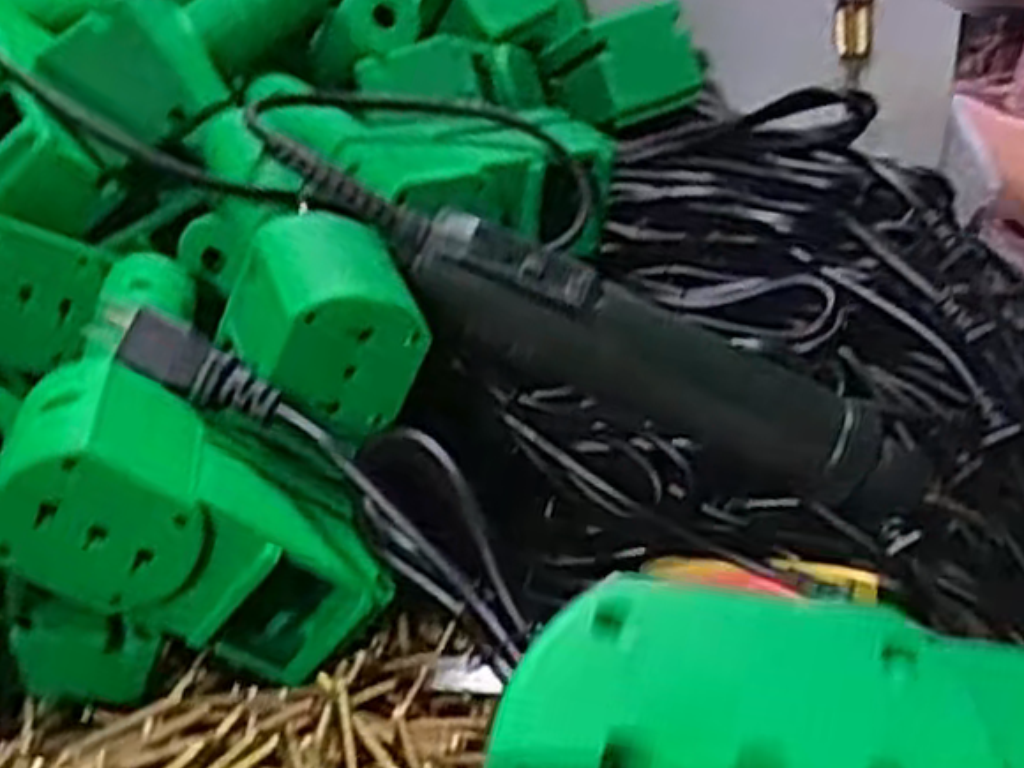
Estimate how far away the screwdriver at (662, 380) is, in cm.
48.2
